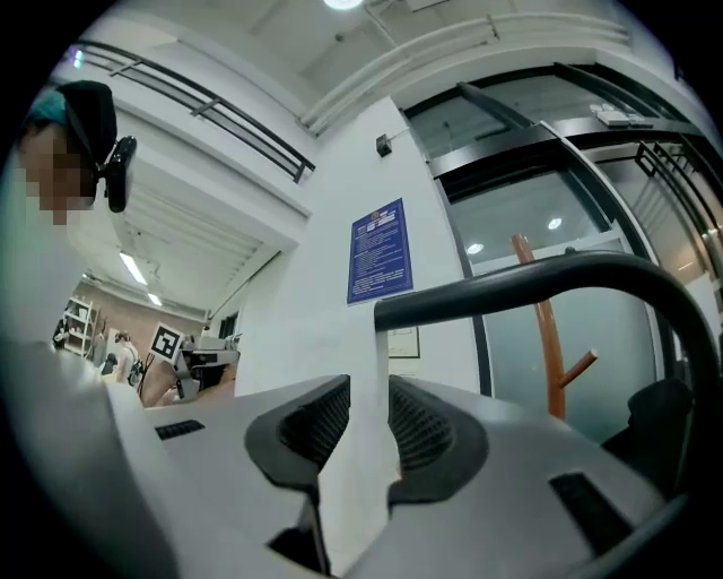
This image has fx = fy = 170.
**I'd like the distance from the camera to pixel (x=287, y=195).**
Around 46.2 in

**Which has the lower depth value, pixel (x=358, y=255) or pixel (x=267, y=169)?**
Pixel (x=358, y=255)

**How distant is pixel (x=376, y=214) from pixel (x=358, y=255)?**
Around 8.9 in

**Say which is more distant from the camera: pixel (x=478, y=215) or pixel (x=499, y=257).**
Pixel (x=478, y=215)

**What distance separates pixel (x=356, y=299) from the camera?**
Around 27.6 in

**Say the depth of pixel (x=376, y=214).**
Around 31.0 in

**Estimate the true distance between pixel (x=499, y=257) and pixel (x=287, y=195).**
Around 58.8 in

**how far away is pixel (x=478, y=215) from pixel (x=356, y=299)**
Around 35.3 in

